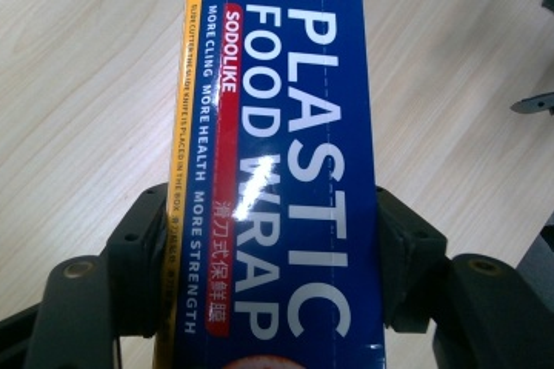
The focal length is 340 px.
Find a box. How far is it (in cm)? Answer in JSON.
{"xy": [271, 302], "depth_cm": 7.7}
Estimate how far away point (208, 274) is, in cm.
7.9
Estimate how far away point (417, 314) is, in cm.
7.6
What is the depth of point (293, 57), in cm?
9.8
